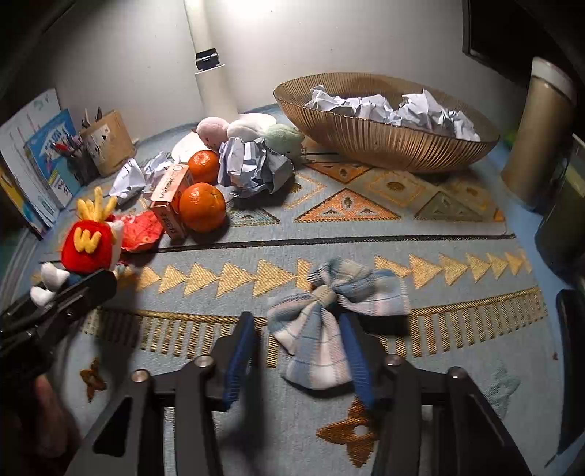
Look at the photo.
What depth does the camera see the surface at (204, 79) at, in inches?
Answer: I'd estimate 8.6 inches.
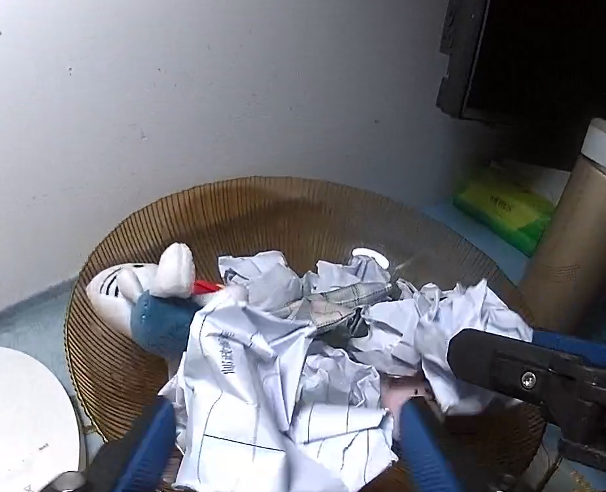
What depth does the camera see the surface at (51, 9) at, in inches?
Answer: I'd estimate 6.4 inches.
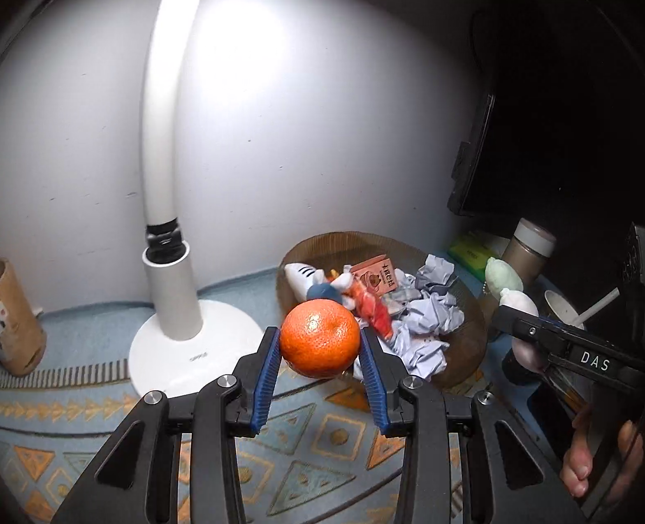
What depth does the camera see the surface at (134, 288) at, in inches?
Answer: I'd estimate 10.1 inches.
